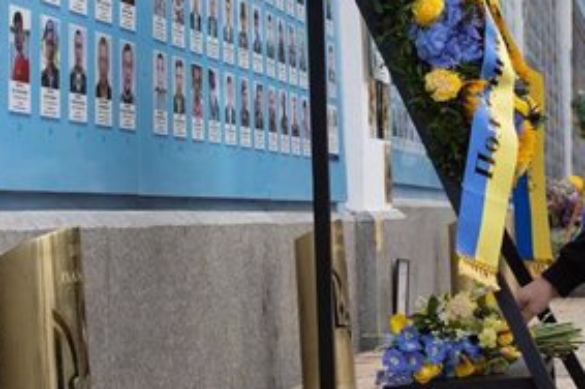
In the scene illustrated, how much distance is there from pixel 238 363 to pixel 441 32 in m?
1.92

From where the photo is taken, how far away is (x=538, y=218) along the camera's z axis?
5897mm

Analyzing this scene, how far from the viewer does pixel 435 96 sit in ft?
16.8

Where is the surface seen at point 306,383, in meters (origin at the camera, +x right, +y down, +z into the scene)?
(0.06, 0.74, 7.11)

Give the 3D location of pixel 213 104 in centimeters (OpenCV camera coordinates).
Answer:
(-27, -31, 639)

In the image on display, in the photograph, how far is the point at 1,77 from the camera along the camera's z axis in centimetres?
442

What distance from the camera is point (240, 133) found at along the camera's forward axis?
677 cm

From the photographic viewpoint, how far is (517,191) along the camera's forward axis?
578 centimetres

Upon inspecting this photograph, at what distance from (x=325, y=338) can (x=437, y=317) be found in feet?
1.44

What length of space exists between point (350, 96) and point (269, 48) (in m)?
1.64

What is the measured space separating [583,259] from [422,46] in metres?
0.88

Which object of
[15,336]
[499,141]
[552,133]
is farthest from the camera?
[552,133]

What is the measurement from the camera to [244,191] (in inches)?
267

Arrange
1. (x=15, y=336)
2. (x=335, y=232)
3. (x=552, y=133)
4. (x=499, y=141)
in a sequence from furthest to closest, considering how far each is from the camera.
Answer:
1. (x=552, y=133)
2. (x=335, y=232)
3. (x=499, y=141)
4. (x=15, y=336)

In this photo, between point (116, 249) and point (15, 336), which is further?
point (116, 249)

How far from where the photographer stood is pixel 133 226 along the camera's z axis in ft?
17.5

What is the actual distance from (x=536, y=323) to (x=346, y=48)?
3224 millimetres

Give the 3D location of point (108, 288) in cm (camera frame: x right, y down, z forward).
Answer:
(-51, 26, 514)

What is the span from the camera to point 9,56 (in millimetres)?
4475

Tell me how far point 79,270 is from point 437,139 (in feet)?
4.91

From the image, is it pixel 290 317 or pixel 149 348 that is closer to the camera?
pixel 149 348

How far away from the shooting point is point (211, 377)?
245 inches
